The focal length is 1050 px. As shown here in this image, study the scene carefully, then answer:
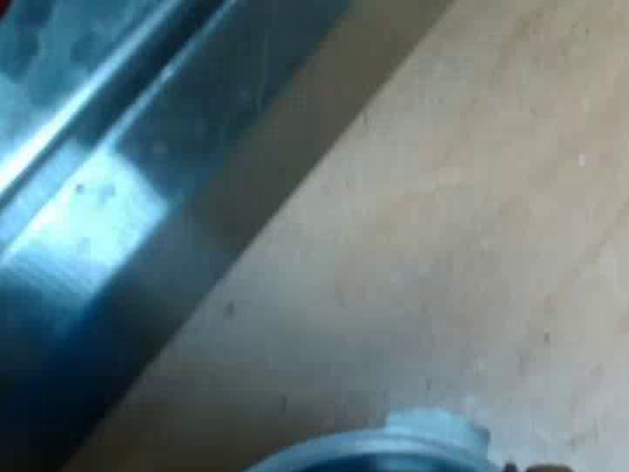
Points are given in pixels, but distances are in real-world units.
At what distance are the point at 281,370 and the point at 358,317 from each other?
14 millimetres

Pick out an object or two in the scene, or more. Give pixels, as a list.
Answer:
- metal holder (378, 445)

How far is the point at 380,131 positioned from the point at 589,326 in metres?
0.044

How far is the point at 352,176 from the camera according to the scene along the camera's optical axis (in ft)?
0.526

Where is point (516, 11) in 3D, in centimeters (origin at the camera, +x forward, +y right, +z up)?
(16.8, 3.1, 3.5)

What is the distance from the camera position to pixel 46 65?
0.107m

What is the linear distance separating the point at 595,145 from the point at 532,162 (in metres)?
0.011

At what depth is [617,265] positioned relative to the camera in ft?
0.533

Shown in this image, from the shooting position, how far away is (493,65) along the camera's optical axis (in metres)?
0.166

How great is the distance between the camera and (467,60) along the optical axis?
0.165 m

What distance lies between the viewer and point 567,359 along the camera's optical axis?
0.522 feet

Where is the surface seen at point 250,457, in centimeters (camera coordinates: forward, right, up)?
(15.2, -0.9, -3.2)

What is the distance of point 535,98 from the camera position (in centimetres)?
16.6

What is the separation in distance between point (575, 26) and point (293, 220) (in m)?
0.054

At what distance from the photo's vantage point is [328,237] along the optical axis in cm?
15.8
